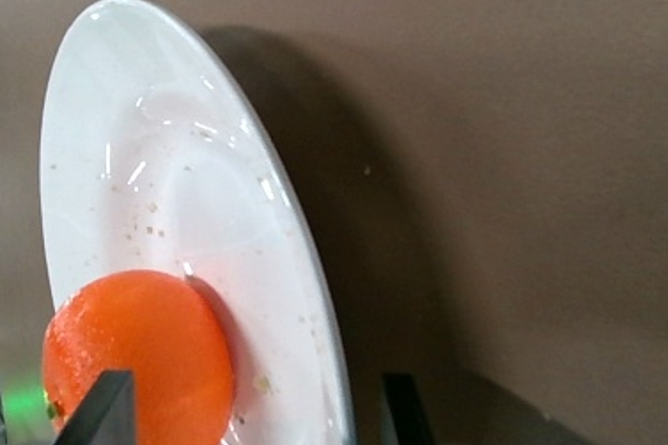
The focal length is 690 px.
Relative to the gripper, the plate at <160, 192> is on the left.
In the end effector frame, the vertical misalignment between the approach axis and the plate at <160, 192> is 3.3 cm up.
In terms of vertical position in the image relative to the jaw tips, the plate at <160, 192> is further up.
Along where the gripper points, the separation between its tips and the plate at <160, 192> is 11.7 cm.
